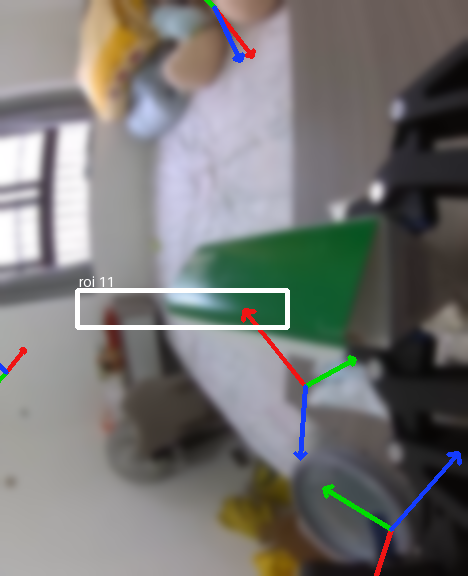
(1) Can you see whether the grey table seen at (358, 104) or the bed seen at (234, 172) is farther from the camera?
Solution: The bed.
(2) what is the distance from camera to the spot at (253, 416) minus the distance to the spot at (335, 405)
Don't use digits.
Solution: Four hundred ninety-one millimetres.
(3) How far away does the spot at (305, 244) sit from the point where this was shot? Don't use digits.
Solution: Seventy millimetres.
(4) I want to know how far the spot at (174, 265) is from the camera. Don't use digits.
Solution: One thousand two hundred twenty-seven millimetres.
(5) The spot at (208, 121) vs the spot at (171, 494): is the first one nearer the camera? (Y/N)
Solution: Y.
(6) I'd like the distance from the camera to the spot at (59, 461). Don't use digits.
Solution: One thousand three hundred thirty-two millimetres.
